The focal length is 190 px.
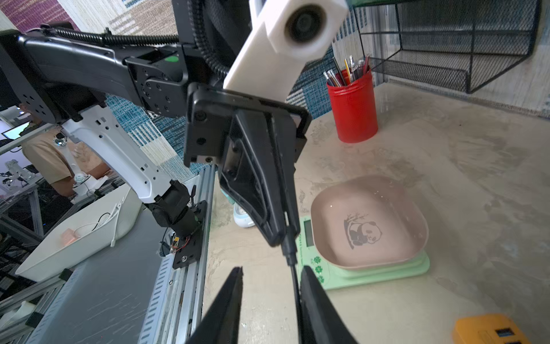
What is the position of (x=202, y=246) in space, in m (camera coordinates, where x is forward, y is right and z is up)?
(0.489, -0.174, -0.178)

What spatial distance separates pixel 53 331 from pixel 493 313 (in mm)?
865

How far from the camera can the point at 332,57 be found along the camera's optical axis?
68.7cm

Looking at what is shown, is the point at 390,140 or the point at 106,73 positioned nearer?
the point at 106,73

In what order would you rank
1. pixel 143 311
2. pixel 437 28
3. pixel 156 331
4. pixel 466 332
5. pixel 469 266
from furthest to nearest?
pixel 437 28 > pixel 143 311 > pixel 156 331 > pixel 469 266 > pixel 466 332

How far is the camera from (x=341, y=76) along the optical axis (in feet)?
1.67

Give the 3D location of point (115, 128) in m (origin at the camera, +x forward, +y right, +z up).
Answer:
(0.373, -0.303, 0.076)

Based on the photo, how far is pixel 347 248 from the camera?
0.33 m

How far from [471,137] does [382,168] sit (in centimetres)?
17.3

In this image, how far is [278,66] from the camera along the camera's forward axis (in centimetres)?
13.9

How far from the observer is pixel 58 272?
641mm

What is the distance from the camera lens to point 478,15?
1.323 feet

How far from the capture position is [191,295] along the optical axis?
39.8 centimetres

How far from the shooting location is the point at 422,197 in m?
0.34

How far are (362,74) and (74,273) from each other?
3.373 feet

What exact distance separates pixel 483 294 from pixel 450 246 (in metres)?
0.06

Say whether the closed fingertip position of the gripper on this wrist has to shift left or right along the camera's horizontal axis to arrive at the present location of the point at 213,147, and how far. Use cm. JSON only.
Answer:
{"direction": "left", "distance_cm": 4.8}

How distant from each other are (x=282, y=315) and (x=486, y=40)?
2.128 feet

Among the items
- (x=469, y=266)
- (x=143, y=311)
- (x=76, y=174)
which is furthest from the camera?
(x=76, y=174)

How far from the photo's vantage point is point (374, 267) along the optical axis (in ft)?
0.95

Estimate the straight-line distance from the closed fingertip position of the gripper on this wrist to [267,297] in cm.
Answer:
28.0

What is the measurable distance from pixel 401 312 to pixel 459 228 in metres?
0.15

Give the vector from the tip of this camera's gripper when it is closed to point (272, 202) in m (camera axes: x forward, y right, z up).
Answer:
(0.020, 0.000, 0.033)

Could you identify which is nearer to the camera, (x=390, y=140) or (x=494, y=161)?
(x=494, y=161)

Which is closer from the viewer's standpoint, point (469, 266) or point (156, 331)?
point (469, 266)

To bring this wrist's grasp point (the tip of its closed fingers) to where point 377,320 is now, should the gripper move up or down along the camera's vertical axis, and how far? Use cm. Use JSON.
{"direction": "down", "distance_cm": 13.1}

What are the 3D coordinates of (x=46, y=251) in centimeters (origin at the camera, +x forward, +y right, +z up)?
(69.6, -81.4, -27.5)
